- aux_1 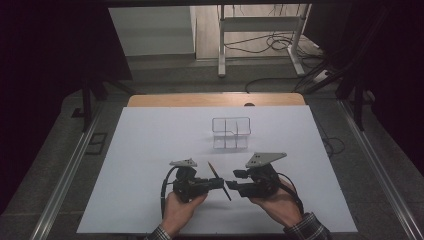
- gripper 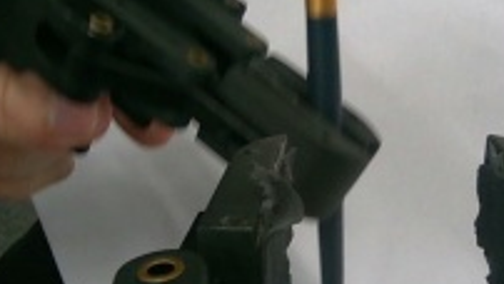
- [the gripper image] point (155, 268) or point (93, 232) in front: point (155, 268)
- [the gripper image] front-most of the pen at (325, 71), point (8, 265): pen at (325, 71)
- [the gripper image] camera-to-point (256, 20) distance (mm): 328
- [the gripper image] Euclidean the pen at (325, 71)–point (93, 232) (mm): 183
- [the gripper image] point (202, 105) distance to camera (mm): 139
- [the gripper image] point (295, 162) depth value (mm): 132
